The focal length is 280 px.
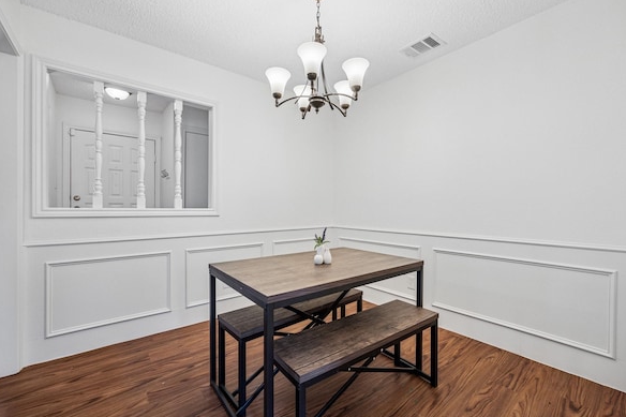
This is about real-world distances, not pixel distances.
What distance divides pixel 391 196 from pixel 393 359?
1.73 meters

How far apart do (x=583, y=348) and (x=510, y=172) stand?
1366 millimetres

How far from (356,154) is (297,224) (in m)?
1.19

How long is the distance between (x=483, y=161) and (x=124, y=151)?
15.4 ft

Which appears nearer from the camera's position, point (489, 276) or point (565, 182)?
point (565, 182)

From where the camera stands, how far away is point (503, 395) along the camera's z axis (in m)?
1.82

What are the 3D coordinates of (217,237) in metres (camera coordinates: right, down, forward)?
(-1.03, 0.31, 3.02)

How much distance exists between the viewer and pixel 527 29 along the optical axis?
224 cm

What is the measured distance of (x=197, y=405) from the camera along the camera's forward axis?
172 cm

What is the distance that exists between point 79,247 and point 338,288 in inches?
85.1

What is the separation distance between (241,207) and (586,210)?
2.99 metres

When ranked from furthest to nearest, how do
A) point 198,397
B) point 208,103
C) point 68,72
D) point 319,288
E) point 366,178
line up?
point 366,178, point 208,103, point 68,72, point 198,397, point 319,288

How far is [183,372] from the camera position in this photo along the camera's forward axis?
6.76 feet

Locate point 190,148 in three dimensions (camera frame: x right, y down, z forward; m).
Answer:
(-1.88, -0.92, 4.32)

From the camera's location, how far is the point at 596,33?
1945 mm

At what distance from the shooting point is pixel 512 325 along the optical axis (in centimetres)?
234

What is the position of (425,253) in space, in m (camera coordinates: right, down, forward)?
(1.16, 0.47, 2.94)

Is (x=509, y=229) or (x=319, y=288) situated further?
(x=509, y=229)

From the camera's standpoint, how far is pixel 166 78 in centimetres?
271

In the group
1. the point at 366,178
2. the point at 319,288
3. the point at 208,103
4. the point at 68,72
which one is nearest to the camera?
the point at 319,288

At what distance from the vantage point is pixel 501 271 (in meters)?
2.41

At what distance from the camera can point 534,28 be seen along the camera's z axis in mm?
2211
